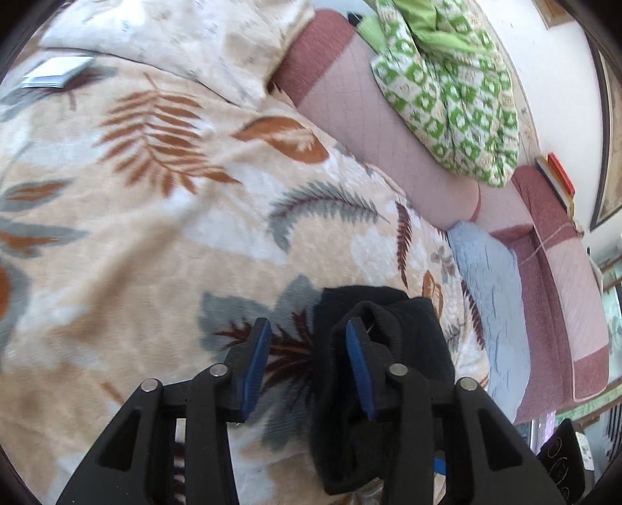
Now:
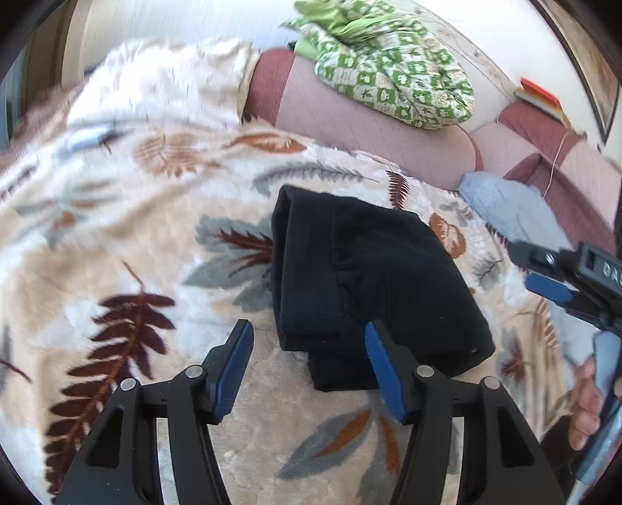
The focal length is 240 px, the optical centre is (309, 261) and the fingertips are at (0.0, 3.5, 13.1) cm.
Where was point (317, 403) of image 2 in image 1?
[322, 500]
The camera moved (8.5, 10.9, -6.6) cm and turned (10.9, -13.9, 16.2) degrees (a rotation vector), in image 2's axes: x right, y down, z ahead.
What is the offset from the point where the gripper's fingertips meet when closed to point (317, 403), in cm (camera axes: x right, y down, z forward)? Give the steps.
Same point in image 1: (322, 500)
Lens distortion: too large to triangulate
Depth ≈ 13.7 cm
Right of the camera ≈ 0.5 cm
Down from the camera ≈ 9.3 cm
From the fingertips = (right, down, depth) - fingertips = (0.5, 9.3, 13.7) - (0.0, 3.5, 13.1) = (0.5, 5.8, 0.6) cm
Between the fingers? no
